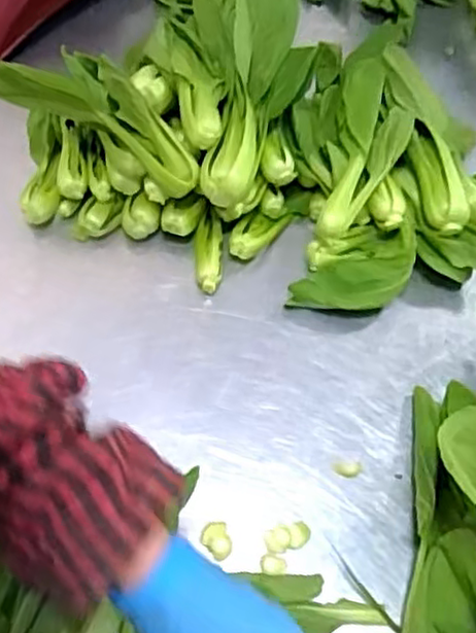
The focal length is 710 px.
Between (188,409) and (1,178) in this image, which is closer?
(188,409)

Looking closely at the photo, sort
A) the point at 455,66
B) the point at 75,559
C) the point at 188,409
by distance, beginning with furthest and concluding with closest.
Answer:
1. the point at 455,66
2. the point at 188,409
3. the point at 75,559

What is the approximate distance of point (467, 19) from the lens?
2.515 ft

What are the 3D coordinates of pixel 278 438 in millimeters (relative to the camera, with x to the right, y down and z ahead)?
(29, 92, 552)

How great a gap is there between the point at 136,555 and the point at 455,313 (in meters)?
0.366

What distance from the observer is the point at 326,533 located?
51.6 cm

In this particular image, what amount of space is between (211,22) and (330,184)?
0.185 m

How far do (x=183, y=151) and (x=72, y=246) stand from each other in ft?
0.453

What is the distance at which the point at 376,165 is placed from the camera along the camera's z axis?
603mm

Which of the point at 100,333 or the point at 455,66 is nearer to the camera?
the point at 100,333

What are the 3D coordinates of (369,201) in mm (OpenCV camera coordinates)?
(109, -98, 614)

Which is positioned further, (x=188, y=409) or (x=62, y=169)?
(x=62, y=169)

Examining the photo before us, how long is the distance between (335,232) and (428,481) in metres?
0.207

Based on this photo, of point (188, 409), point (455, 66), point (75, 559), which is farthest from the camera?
point (455, 66)

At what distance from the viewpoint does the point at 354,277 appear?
1.944 feet

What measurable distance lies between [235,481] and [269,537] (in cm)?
4.7

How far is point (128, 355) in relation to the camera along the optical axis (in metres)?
0.586

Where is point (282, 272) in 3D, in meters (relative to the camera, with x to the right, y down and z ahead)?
(0.036, -0.038, 0.617)

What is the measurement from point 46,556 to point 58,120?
430mm

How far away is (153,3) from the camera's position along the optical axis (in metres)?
0.797

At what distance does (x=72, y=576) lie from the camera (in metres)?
0.360

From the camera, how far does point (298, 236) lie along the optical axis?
2.093ft

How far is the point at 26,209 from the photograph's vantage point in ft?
2.030
